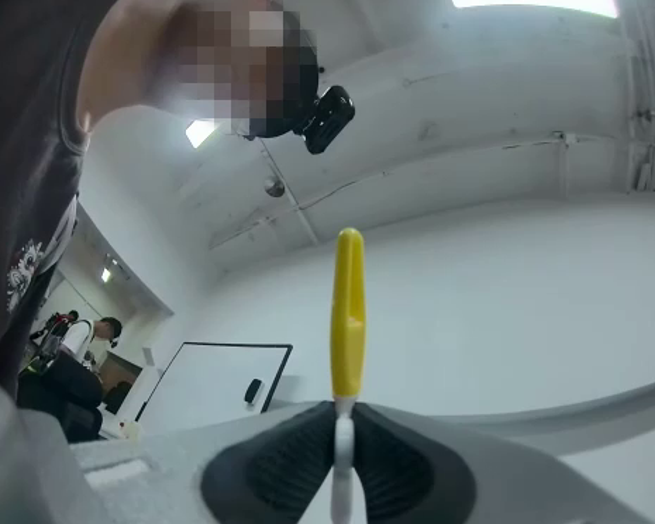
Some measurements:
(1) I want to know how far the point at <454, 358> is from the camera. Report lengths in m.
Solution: approx. 0.742 metres
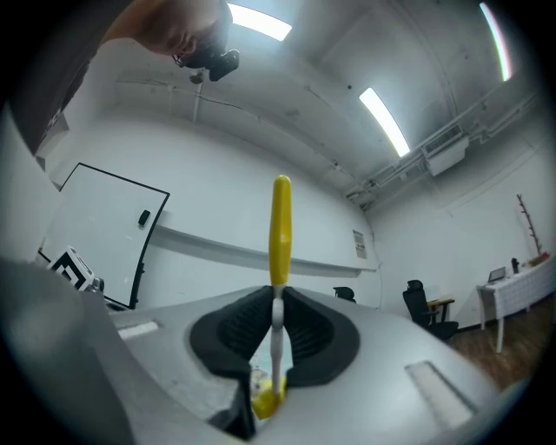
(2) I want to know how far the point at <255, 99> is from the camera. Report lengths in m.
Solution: approx. 1.496 metres
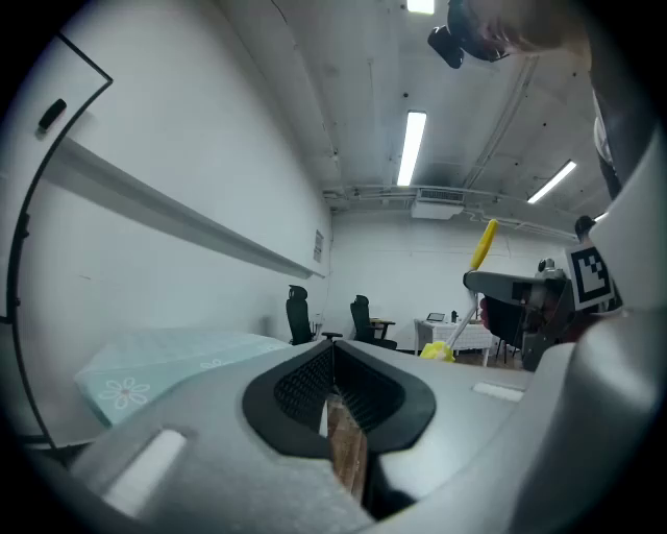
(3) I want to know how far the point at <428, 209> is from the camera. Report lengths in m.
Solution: approx. 2.862 metres
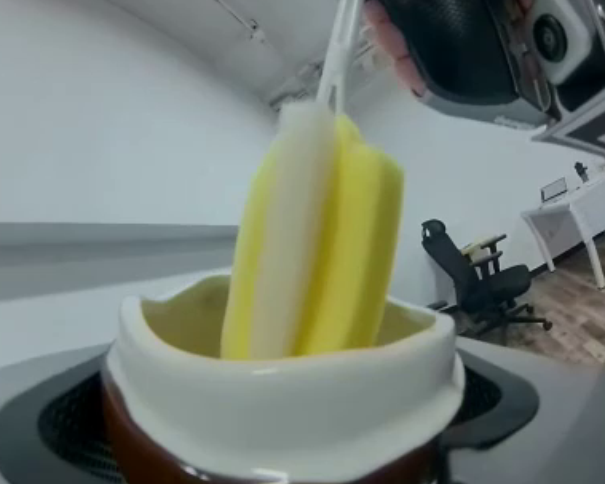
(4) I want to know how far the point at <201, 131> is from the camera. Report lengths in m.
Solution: approx. 1.264 metres
